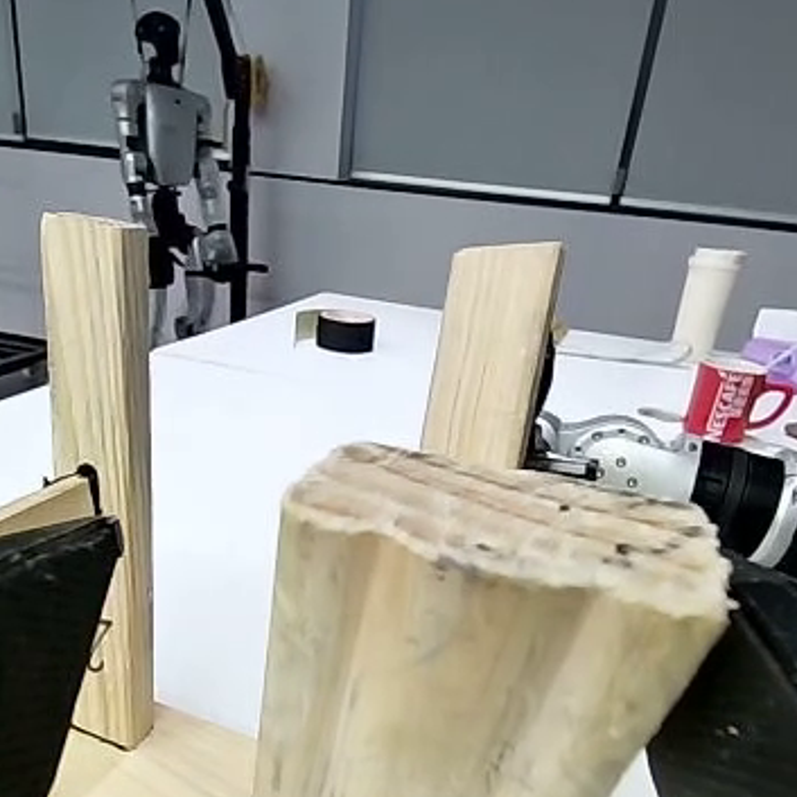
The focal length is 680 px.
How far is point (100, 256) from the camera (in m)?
0.22
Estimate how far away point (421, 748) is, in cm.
8.1
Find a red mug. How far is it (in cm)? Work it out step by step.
Pixel: (730, 387)
Endpoints: (693, 391), (781, 413)
Apparent span = sqrt((781 - 693)^2 + (413 - 391)^2) = 91 px
Physical span ≈ 10.5 cm
Distance = focal length * physical span / apparent span = 680 * 10.5 / 91 = 78.5 cm
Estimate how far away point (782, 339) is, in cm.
103.0
